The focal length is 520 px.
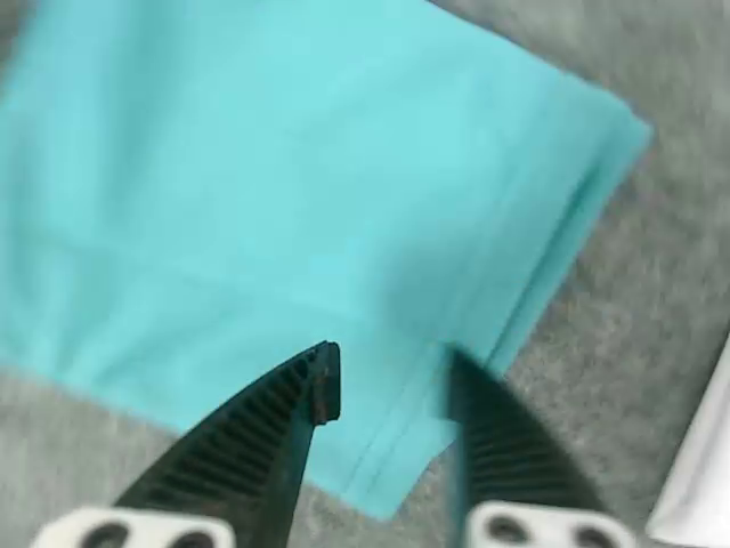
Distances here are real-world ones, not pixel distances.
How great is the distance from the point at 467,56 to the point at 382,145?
3.9 centimetres

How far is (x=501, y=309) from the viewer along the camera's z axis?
0.184m

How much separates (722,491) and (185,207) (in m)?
0.217

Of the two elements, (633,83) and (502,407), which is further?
(633,83)

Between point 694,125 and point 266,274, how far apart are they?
155mm

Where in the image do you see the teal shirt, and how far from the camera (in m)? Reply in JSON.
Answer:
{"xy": [285, 183], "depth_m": 0.175}

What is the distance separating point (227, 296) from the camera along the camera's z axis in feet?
0.595

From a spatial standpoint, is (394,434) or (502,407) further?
(394,434)

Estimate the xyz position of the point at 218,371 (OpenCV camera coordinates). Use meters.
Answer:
(-0.051, 0.037, 0.186)

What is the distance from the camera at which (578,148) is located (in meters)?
0.174

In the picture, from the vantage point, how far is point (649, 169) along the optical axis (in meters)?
0.178

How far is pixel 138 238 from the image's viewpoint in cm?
17.7

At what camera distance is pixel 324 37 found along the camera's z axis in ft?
0.549

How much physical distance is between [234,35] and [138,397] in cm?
12.9

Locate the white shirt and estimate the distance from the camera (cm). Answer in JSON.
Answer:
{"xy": [702, 491], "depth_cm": 19.0}

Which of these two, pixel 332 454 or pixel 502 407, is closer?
pixel 502 407

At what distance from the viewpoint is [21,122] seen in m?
0.170

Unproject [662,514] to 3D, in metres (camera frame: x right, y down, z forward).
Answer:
(0.116, 0.094, 0.199)

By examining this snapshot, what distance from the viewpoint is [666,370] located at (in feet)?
0.629
